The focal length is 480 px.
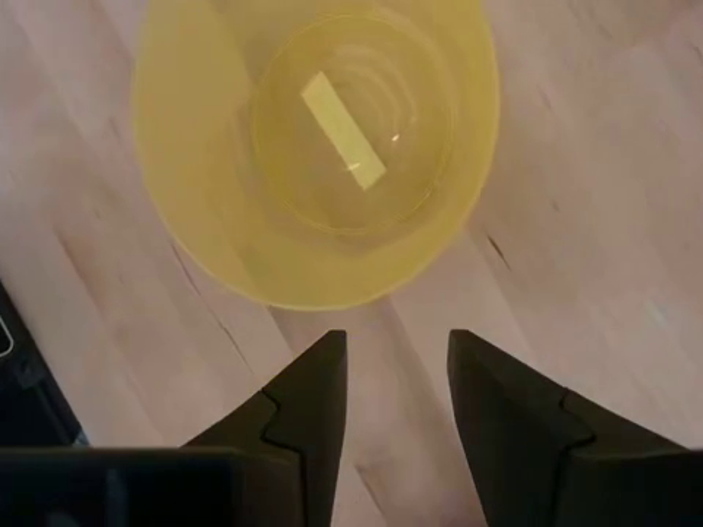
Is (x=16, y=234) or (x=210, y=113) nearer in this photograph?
(x=210, y=113)

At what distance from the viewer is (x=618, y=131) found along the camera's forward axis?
0.482ft

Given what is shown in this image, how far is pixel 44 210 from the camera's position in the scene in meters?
0.241

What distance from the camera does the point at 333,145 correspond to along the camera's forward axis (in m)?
0.180

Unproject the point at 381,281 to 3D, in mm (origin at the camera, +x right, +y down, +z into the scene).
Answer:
(9, 6, 149)

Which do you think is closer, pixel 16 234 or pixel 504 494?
pixel 504 494

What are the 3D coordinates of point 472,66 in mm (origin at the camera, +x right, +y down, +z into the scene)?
(40, -66, 158)

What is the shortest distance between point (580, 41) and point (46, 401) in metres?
0.311

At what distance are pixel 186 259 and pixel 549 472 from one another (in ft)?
0.610

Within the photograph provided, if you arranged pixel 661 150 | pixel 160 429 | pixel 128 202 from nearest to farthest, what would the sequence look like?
pixel 661 150 < pixel 128 202 < pixel 160 429

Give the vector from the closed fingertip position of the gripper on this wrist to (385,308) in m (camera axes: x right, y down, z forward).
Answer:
(0.001, -0.002, 0.078)

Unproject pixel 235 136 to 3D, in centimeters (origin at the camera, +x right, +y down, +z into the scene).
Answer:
(-4.7, -5.2, 19.4)

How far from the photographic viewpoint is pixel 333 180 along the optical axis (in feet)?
0.599

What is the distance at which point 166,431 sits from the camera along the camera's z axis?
24.0cm

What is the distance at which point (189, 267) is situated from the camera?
0.216m

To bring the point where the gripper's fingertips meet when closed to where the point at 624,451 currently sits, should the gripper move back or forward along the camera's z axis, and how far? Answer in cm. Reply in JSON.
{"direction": "back", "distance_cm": 5.3}

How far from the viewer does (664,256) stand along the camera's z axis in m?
0.149

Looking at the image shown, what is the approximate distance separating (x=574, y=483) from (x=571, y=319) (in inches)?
4.61

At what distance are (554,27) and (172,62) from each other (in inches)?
5.28

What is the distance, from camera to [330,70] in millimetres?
175

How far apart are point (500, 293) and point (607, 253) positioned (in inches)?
1.46

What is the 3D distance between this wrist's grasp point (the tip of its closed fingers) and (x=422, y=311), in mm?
74

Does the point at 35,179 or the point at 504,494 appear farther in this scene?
the point at 35,179

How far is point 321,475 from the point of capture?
0.236 ft

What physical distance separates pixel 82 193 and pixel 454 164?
178mm

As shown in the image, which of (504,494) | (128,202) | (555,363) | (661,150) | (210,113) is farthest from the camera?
(128,202)

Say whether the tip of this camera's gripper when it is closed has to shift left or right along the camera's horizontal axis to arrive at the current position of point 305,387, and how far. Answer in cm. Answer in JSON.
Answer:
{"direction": "left", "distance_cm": 2.0}
